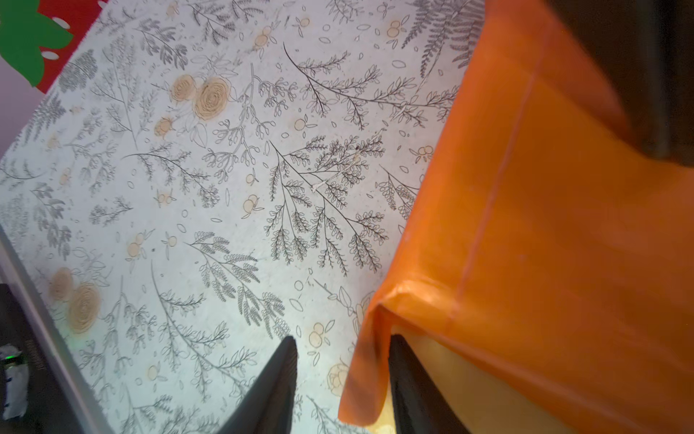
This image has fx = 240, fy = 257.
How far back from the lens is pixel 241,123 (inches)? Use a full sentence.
Along the camera's viewing axis, pixel 241,123 is 8.0 in out.
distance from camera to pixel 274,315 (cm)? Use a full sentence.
The camera sees pixel 274,315 at a depth of 16.1 cm.
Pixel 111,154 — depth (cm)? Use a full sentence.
The range from the camera to pixel 111,154 is 24.2 cm.
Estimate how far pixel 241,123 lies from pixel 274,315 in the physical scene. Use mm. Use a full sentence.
The direct distance between pixel 274,315 and pixel 241,123 works out to 145 mm.
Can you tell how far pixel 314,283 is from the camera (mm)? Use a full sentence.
The depth of pixel 314,283 is 158 mm.
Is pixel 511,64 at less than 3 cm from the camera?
no
